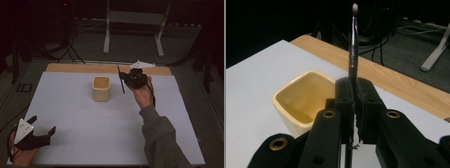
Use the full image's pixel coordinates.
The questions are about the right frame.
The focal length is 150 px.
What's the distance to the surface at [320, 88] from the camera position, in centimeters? I'd estimate 25.7 centimeters.
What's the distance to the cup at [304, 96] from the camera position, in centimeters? I'd estimate 25.9 centimeters.
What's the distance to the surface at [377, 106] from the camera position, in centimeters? I'd estimate 7.5 centimeters.
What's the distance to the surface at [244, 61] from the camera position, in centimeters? I'd estimate 46.1 centimeters.
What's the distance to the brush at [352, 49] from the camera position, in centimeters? I'd estimate 10.2 centimeters.
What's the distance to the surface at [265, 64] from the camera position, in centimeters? I'd estimate 44.7 centimeters.
